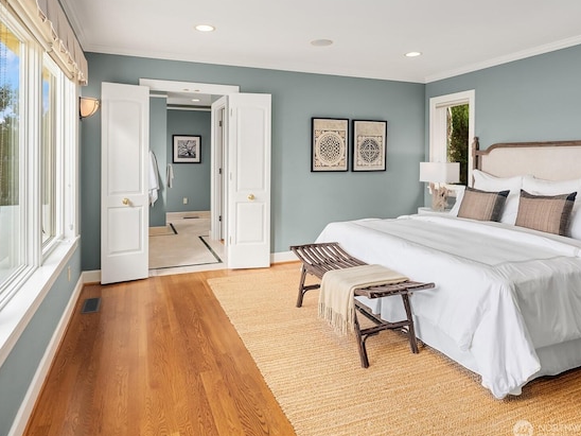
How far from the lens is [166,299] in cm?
379

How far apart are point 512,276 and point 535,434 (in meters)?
0.79

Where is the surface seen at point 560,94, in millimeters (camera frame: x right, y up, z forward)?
(2706, 1236, 4205)

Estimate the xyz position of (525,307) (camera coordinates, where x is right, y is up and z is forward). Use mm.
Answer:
(1284, -488, 2280)

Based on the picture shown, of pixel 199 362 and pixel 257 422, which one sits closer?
pixel 257 422

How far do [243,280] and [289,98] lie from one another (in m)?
2.38

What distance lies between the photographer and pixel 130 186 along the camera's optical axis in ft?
13.9

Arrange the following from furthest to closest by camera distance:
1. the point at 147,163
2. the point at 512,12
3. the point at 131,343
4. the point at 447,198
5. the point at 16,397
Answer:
the point at 447,198
the point at 147,163
the point at 512,12
the point at 131,343
the point at 16,397

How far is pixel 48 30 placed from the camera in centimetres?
228

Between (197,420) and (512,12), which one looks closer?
(197,420)

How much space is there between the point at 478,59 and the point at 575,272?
3.28 m

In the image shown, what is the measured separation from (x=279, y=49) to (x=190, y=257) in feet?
9.55

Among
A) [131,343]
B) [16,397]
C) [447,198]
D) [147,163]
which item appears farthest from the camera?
[447,198]

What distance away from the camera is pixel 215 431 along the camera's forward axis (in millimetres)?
1924

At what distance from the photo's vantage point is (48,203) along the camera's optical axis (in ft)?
10.4

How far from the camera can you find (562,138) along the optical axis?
4.19 metres

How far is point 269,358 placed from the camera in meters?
2.67

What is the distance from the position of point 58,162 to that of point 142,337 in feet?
5.90

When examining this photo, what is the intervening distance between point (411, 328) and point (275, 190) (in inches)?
111

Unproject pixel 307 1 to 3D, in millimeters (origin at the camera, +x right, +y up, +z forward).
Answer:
(131, 1653, 3106)

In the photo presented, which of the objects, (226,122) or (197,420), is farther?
(226,122)

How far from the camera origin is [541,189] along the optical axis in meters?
3.93

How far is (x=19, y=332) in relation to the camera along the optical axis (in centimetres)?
176
